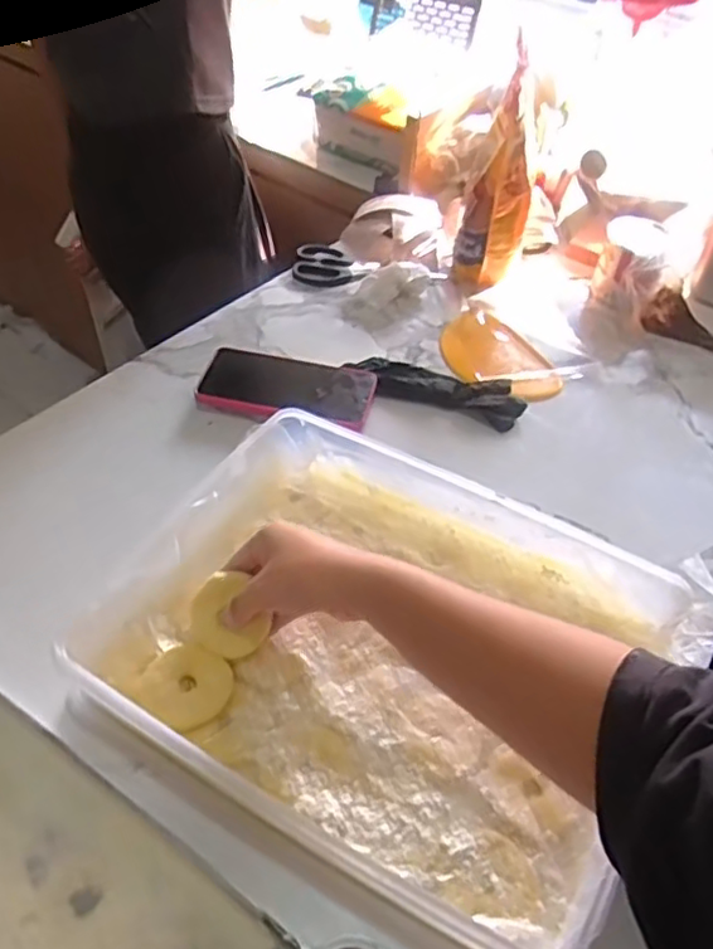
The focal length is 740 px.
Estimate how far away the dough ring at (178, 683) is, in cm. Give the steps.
Edge pixels: (152, 660), (222, 711)
Physical size ≈ 6.0 cm
Size in the image = √((222 - 152)² + (711 - 660)²) = 87 px
Distance = focal length × physical size / size in the image = 740 × 6.0 / 87 = 51.0 cm
